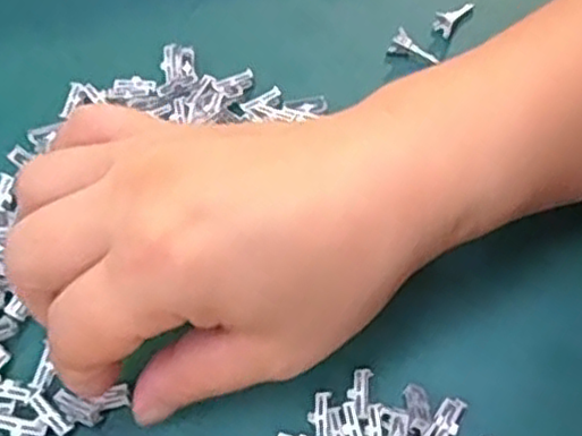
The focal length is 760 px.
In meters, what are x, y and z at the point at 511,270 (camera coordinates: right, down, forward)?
(0.078, 0.018, 0.259)

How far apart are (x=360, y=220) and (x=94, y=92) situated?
150mm

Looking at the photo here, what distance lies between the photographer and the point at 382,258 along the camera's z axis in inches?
7.93

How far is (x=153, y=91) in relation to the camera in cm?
30.3

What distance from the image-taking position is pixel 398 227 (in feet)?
0.66

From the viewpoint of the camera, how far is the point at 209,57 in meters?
0.31

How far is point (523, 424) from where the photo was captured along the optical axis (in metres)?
0.24

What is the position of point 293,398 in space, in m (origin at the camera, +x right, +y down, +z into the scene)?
(0.002, 0.058, 0.244)

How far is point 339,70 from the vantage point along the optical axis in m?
0.31

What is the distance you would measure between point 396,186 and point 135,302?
0.07 meters

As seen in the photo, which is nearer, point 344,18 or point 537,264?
point 537,264

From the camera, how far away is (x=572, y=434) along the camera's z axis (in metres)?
0.23

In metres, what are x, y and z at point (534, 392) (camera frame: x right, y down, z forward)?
(0.081, 0.058, 0.241)

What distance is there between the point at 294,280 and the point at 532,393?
0.10 m

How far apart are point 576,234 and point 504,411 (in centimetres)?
7.0

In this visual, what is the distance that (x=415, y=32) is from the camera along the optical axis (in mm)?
312

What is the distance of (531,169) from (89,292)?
0.12 metres

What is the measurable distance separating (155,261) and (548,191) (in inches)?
4.52

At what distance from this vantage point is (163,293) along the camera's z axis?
18.9cm

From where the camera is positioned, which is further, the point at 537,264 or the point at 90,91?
the point at 90,91
